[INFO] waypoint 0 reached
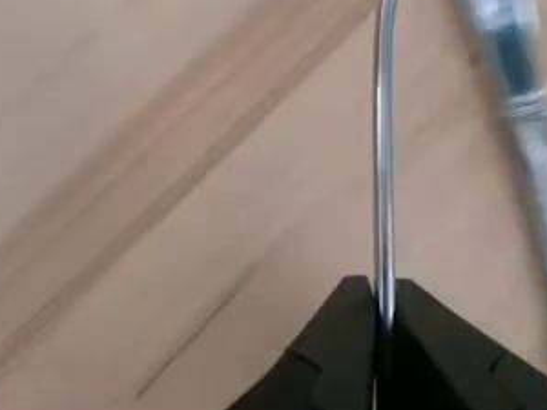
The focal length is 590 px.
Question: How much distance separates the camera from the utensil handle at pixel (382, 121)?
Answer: Estimated at 162 millimetres.

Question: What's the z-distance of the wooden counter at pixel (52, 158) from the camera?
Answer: Roughly 157 millimetres.

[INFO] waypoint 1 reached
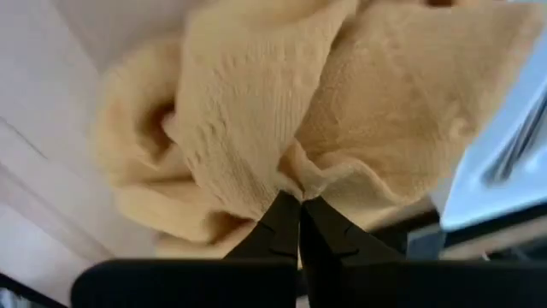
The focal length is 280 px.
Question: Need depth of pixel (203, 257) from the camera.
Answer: The camera is 238 millimetres from pixel (203, 257).

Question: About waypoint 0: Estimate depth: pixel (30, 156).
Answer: Estimated at 157 millimetres.

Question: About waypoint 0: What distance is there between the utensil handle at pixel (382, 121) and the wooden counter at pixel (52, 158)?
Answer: Roughly 87 millimetres in a straight line.

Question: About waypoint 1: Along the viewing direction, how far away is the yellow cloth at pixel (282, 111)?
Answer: Roughly 114 millimetres from the viewpoint.

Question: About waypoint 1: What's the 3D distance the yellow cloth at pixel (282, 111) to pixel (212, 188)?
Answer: It's about 49 millimetres.

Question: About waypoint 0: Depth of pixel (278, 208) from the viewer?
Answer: Approximately 158 millimetres.

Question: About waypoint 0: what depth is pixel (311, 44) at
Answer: 165 millimetres from the camera.

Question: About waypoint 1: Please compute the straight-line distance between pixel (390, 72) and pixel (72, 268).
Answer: Somewhere around 324 millimetres.

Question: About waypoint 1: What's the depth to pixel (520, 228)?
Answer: 383 millimetres, roughly.

